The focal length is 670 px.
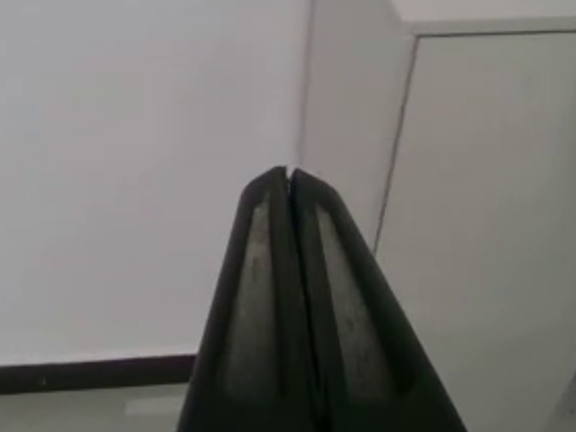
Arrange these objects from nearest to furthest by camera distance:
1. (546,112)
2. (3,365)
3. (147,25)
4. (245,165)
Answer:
(546,112), (147,25), (245,165), (3,365)

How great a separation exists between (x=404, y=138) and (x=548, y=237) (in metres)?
0.174

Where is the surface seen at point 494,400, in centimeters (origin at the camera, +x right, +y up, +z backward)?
(21.1, -19.0, -71.4)

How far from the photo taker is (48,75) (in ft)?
2.192

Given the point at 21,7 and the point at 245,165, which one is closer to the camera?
the point at 21,7

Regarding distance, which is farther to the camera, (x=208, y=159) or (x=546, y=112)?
(x=208, y=159)

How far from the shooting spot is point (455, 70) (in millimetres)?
423

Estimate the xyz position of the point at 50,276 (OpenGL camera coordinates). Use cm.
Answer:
(-30.6, -7.8, -84.1)

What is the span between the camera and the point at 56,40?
647 mm

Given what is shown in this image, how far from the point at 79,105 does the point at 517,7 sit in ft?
1.482

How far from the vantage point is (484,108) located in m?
0.447

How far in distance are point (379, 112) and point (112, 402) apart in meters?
0.707

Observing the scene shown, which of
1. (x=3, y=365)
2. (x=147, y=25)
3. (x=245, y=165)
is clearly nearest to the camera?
(x=147, y=25)

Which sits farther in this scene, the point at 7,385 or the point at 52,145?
the point at 7,385

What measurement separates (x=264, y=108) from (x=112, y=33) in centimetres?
17.8

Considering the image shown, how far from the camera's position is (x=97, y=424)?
96.0cm

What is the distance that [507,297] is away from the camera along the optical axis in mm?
590

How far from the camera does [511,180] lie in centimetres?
49.5

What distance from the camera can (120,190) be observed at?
770mm

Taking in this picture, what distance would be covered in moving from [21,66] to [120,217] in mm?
215

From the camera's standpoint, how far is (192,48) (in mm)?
674

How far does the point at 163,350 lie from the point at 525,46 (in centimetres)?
70.2

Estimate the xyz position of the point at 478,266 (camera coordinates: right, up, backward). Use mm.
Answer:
(150, -40, -553)
